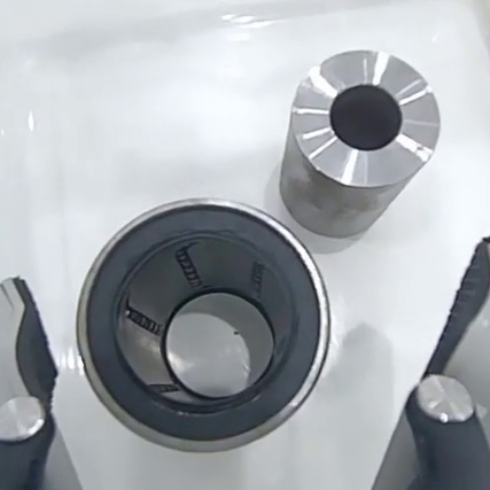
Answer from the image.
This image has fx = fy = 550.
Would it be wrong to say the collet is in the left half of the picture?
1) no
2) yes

2)

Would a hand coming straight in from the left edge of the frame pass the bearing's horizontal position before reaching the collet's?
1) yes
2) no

1)

